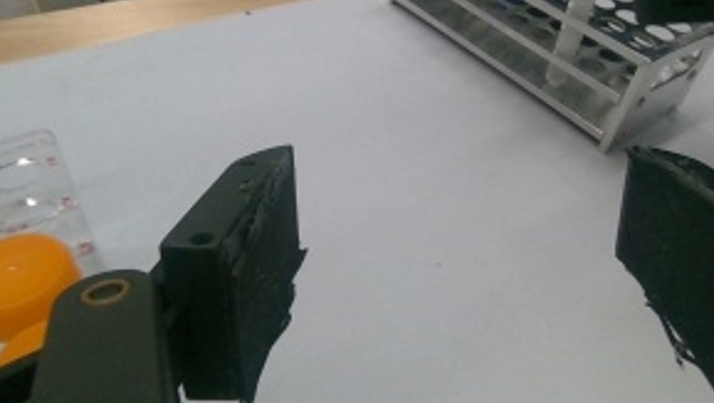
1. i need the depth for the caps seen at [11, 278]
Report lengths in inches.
4.5 inches
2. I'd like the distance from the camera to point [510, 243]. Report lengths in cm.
29.1 centimetres
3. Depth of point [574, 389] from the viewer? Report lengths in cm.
23.5 centimetres
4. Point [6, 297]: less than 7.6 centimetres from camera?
no
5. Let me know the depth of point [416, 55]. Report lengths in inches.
16.4 inches
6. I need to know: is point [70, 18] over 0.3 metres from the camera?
yes
